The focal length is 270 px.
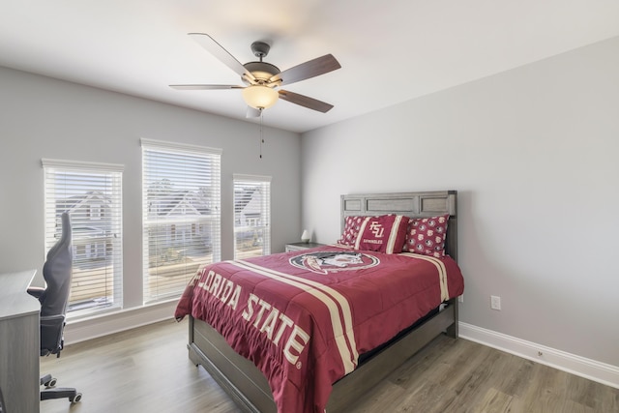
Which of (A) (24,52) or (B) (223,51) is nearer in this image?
(B) (223,51)

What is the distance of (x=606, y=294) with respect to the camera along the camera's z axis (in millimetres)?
2062

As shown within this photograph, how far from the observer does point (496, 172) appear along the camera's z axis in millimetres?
2590

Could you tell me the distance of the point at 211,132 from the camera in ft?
11.9

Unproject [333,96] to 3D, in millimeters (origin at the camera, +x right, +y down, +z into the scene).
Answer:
(270, -1254, 3096)

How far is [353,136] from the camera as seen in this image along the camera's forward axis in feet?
12.7

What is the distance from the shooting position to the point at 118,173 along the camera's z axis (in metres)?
2.97

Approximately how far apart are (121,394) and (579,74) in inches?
166

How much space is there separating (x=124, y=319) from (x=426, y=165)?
12.3ft

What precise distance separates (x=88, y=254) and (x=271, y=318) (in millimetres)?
2405

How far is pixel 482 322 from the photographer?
105 inches

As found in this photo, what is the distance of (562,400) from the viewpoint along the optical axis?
6.06ft

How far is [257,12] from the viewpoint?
1731mm

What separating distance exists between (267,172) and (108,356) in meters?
2.84

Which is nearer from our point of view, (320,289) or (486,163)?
(320,289)

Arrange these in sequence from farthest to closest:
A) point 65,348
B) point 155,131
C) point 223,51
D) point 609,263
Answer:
point 155,131
point 65,348
point 609,263
point 223,51

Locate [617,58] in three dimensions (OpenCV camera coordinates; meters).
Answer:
(2.28, -1.09, 2.01)

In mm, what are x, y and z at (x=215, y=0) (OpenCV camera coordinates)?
(-569, -1243, 1642)

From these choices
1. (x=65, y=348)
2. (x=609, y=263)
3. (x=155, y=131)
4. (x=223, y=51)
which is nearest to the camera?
(x=223, y=51)

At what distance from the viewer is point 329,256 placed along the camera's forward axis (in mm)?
2670

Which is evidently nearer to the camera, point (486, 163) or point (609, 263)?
point (609, 263)

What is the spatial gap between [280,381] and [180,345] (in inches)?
68.5

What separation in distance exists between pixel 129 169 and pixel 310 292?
2.63 meters
